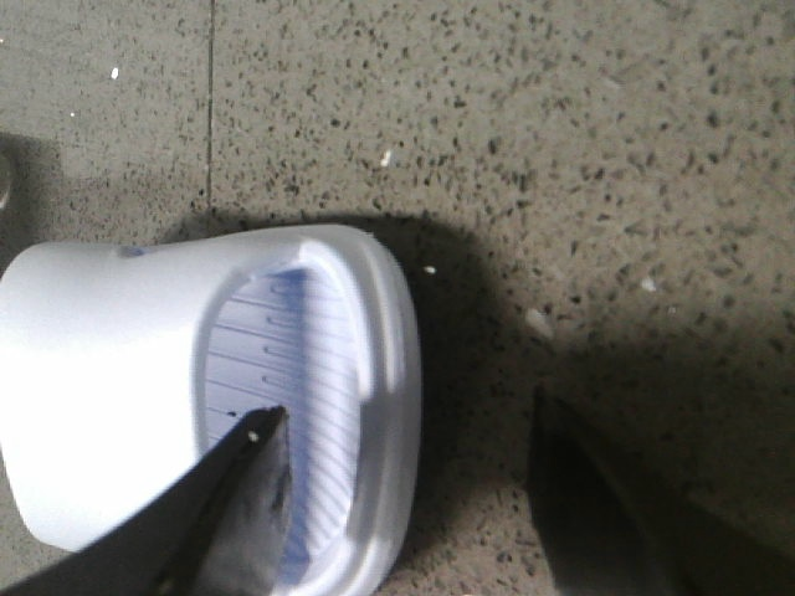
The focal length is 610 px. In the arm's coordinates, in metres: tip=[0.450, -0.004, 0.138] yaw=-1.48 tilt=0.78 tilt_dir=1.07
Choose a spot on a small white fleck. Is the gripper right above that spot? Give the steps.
Small white fleck: pixel (537, 319)
Going straight down, the gripper lands at: (420, 448)
Offset right in the image ~ 0.013 m
Offset up in the image ~ 0.025 m
Image right, in the arm's axes = (cos(yaw), sin(yaw)) = (cos(-1.48), sin(-1.48)) = (0.091, -0.996)
Image up, in the arm's axes = (-sin(yaw), cos(yaw)) = (0.996, 0.091)
Move = offset right * image right + offset up * image up = 0.013 * (0.091, -0.996) + 0.025 * (0.996, 0.091) = (0.026, -0.011) m
Goal = tip + move = (0.450, -0.004) + (0.026, -0.011) = (0.476, -0.015) m
Distance to move = sqrt(0.026**2 + (-0.011)**2) = 0.028 m
Lined up (within 0.02 m)? 0.028 >= 0.02, so no
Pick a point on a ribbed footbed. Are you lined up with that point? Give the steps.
Ribbed footbed: pixel (280, 338)
Going straight down, the gripper lands at: (420, 448)
Offset right in the image ~ -0.043 m
Offset up in the image ~ 0.021 m
Image right, in the arm's axes = (cos(yaw), sin(yaw)) = (cos(-1.48), sin(-1.48)) = (0.091, -0.996)
Image up, in the arm's axes = (-sin(yaw), cos(yaw)) = (0.996, 0.091)
Move = offset right * image right + offset up * image up = -0.043 * (0.091, -0.996) + 0.021 * (0.996, 0.091) = (0.017, 0.045) m
Goal = tip + move = (0.450, -0.004) + (0.017, 0.045) = (0.467, 0.041) m
Distance to move = sqrt(0.017**2 + 0.045**2) = 0.048 m
Lined up (within 0.02 m)? 0.048 >= 0.02, so no
